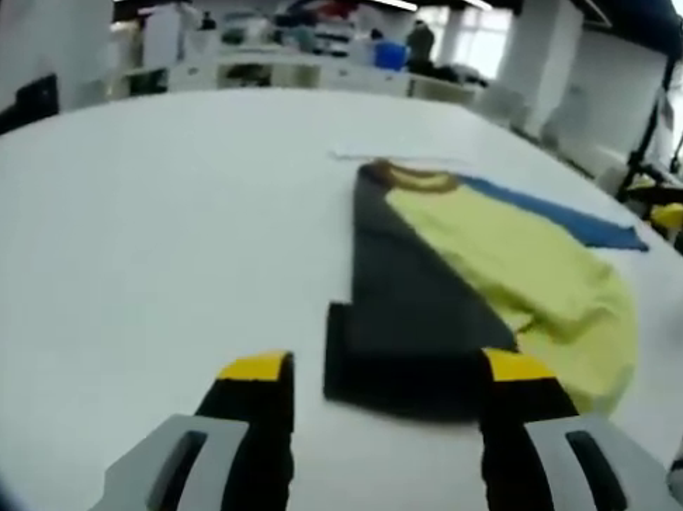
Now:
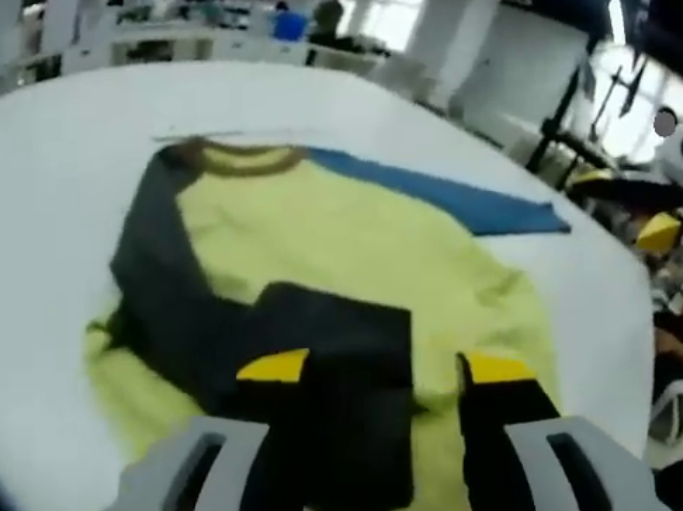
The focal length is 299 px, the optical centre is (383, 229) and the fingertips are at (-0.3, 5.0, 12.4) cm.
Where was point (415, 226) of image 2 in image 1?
[546, 235]
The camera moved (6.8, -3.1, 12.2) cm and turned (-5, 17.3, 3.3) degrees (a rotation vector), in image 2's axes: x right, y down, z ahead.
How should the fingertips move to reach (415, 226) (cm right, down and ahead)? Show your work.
Same point in image 1: (546, 235)
Lens distortion: too large to triangulate
Estimated depth ≈ 27.4 cm
Right of the camera = (x − centre x) × depth / focal length = (415 − 383) × 27.4 / 299 = 2.9 cm
Down from the camera = (y − centre y) × depth / focal length = (226 − 229) × 27.4 / 299 = -0.3 cm
Offset = (right, down, depth) − fingertips = (2.9, -0.3, 27.4) − (-0.3, 5.0, 12.4) = (3.2, -5.3, 15.0) cm
Would closing now pinch that exact spot? no
